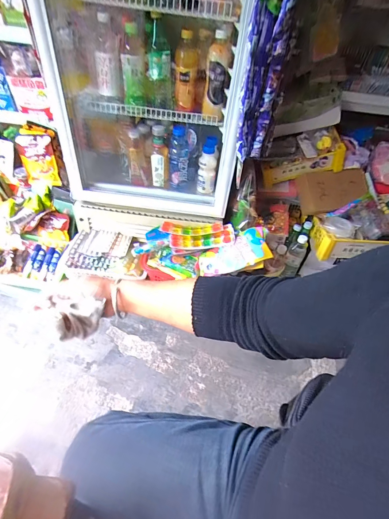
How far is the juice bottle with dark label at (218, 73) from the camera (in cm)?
81.7
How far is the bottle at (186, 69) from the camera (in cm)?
84.0
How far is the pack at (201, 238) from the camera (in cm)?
96.7
